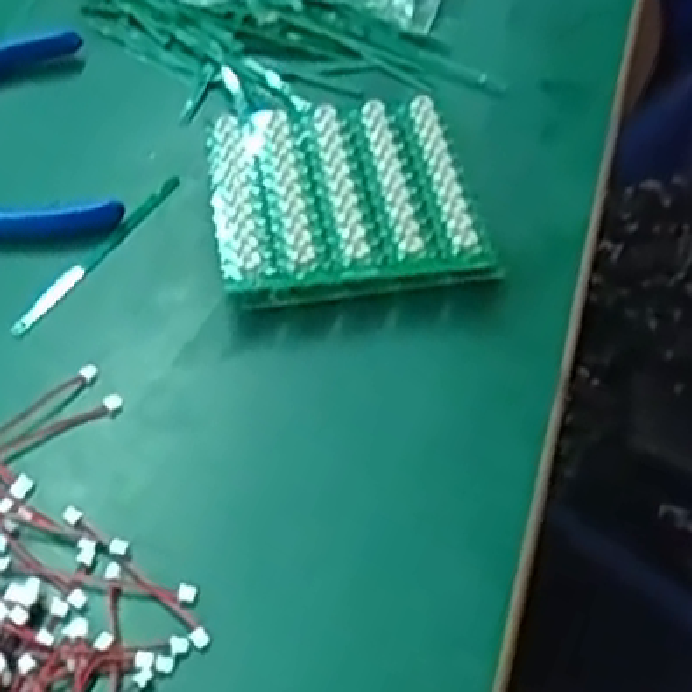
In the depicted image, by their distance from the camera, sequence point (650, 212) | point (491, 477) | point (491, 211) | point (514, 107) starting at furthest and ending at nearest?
1. point (650, 212)
2. point (514, 107)
3. point (491, 211)
4. point (491, 477)

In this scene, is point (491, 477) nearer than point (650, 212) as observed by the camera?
Yes

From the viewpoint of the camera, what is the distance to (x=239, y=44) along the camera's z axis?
47.4 centimetres

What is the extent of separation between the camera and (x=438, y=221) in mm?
402

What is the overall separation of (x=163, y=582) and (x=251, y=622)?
27 millimetres

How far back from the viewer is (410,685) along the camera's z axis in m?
0.325

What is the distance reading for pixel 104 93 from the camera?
473 millimetres

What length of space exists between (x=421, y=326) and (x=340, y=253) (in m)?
0.036

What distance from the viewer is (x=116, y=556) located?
33.8 centimetres

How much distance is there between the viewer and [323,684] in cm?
32.5

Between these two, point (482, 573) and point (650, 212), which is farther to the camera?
point (650, 212)

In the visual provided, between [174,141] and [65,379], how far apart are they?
0.384 ft

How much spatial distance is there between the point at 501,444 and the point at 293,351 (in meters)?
0.073

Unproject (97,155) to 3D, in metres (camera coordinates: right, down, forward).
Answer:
(-0.097, -0.074, 0.455)

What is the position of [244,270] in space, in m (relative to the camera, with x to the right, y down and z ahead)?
(-0.033, -0.025, 0.387)

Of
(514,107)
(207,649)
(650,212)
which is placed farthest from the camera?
(650,212)

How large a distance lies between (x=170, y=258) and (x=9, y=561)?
125 mm

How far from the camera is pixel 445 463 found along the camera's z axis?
0.366 m

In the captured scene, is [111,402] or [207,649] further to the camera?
[111,402]

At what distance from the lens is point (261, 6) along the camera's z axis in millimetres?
481

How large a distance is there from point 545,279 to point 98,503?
16.3cm

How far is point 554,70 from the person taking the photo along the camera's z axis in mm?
475

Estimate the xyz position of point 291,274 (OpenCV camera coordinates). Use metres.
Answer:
(-0.018, -0.023, 0.387)
